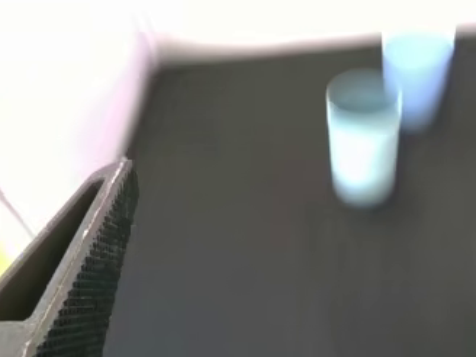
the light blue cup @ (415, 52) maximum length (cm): 11
